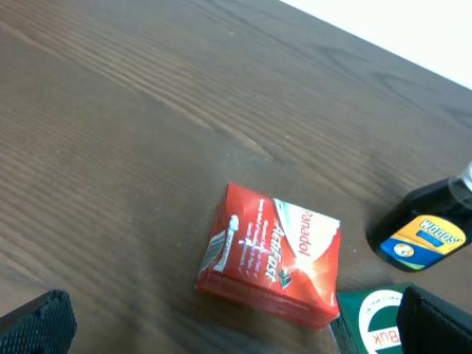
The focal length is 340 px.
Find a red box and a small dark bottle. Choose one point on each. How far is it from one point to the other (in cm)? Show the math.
Red box: at (268, 268), depth: about 20.5 cm
Small dark bottle: at (434, 221), depth: about 23.1 cm
Difference across the image: about 11.9 cm
Depth difference = 23.1 - 20.5 = 2.6 cm
Straight-line distance = sqrt(difference across the image^2 + depth difference^2) = sqrt(11.9^2 + 2.6^2) = 12.2 cm
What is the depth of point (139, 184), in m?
0.258
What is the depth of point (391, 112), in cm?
42.3
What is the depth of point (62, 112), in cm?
28.0
